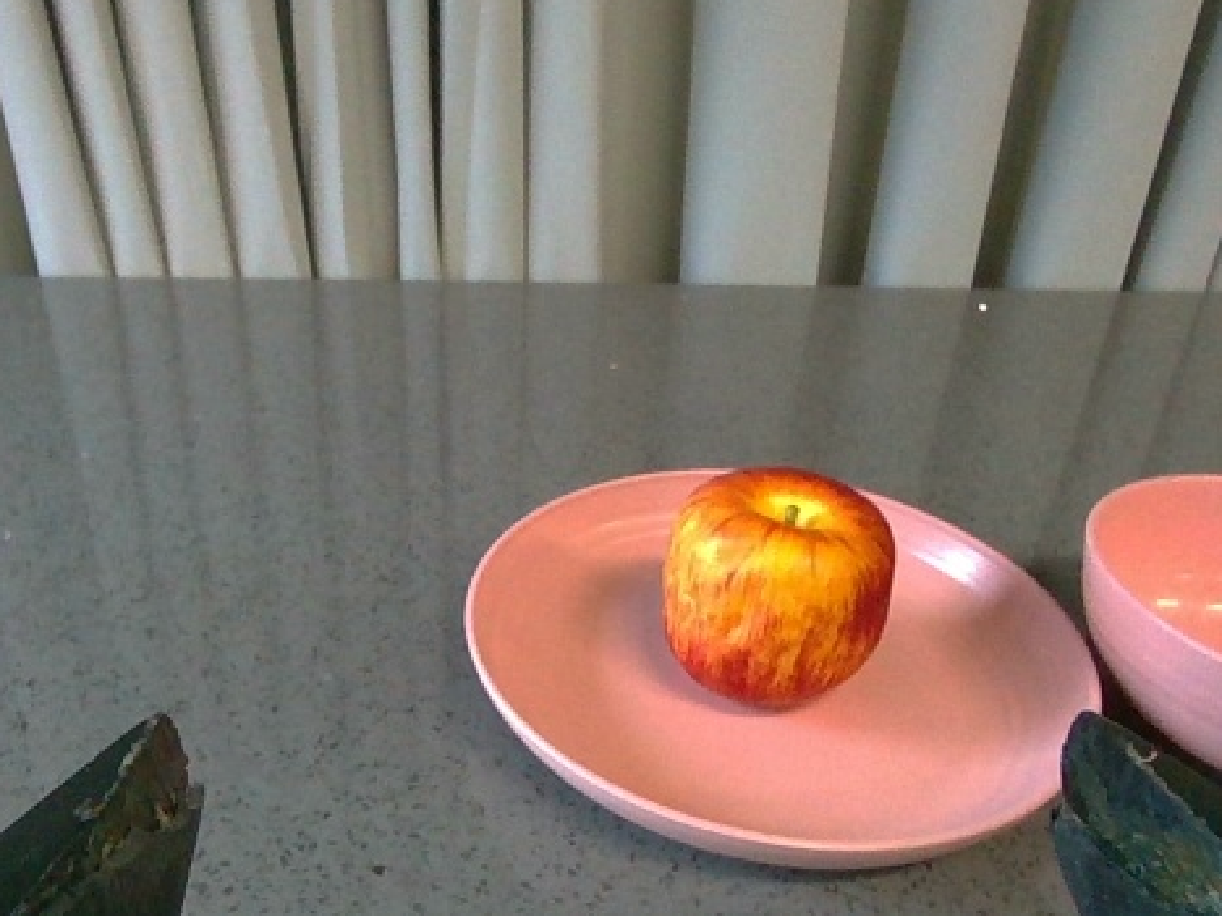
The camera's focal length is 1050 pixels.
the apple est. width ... 0.066 meters
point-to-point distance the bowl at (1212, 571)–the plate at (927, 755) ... 0.144 meters
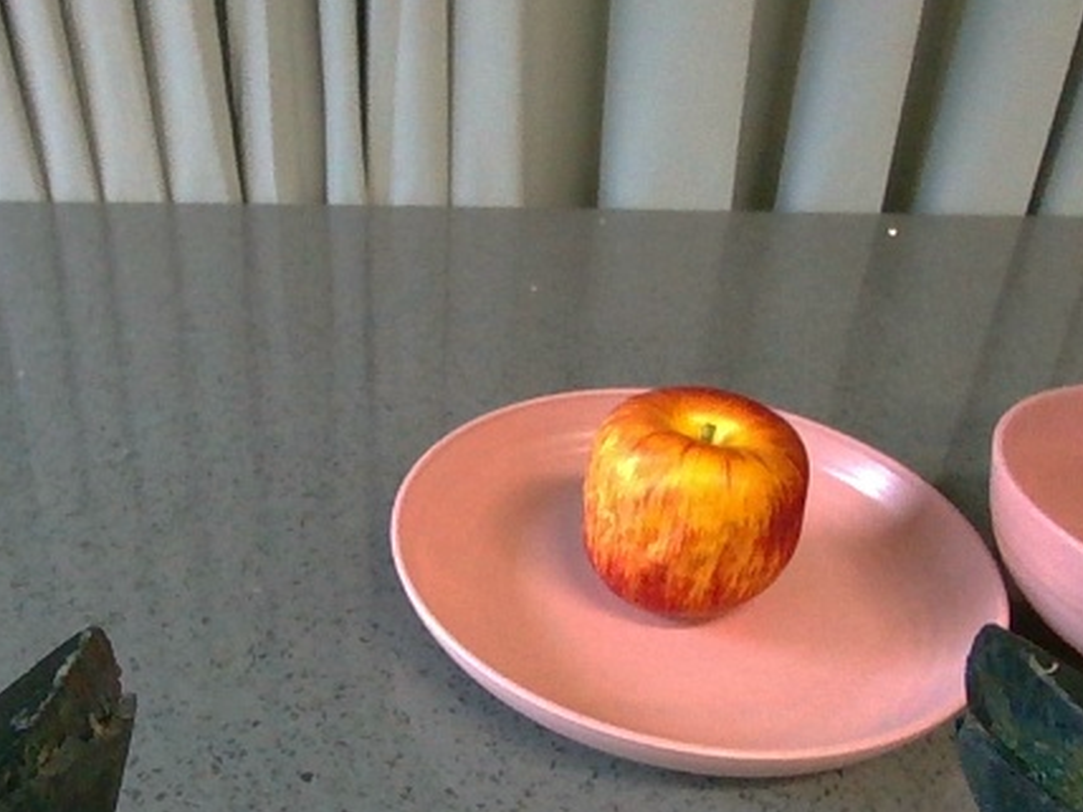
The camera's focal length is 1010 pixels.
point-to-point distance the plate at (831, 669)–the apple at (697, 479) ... 0.075 meters
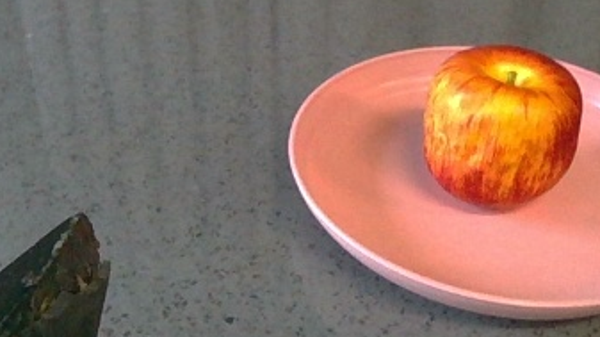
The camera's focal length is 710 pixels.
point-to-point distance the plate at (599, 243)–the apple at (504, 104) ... 0.077 meters
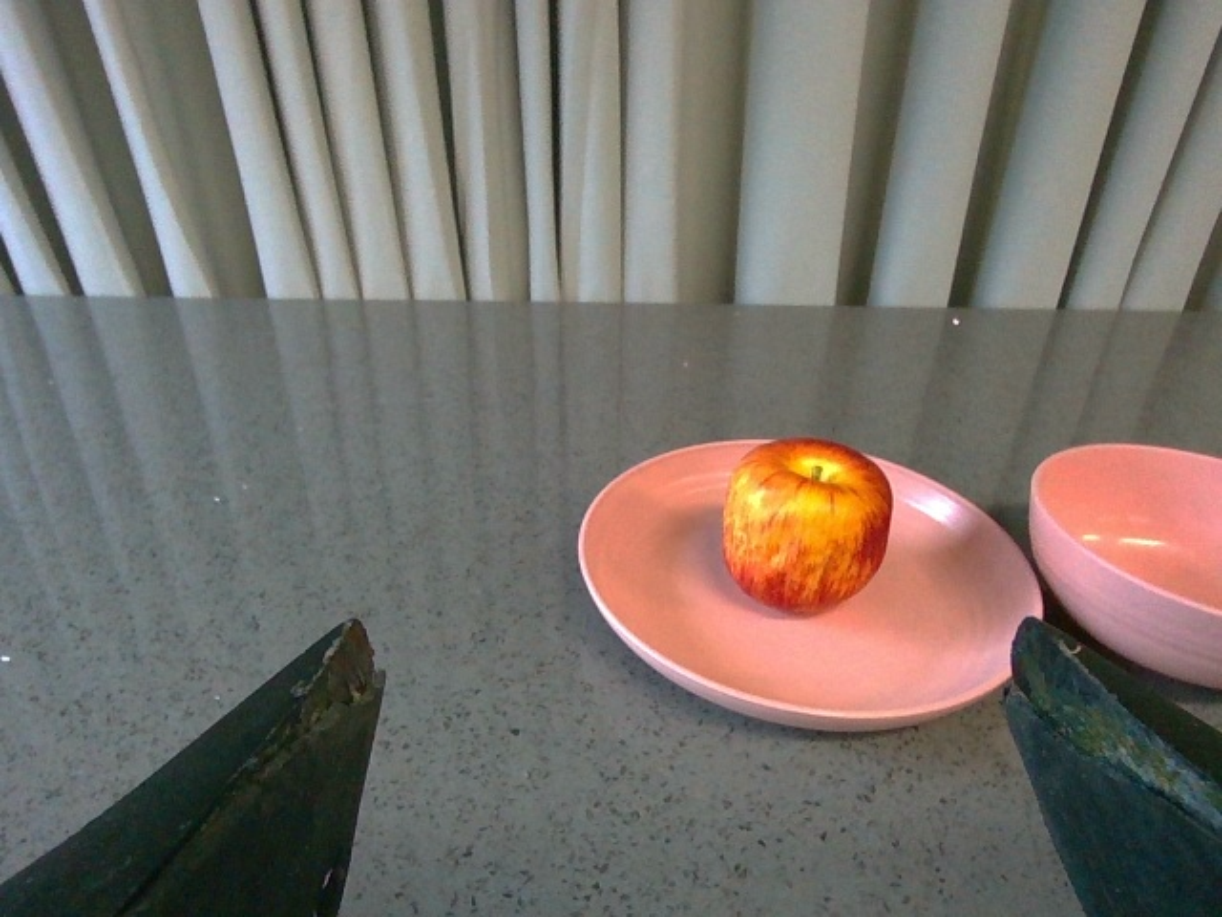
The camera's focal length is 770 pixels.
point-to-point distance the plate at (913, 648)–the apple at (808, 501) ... 0.078 meters
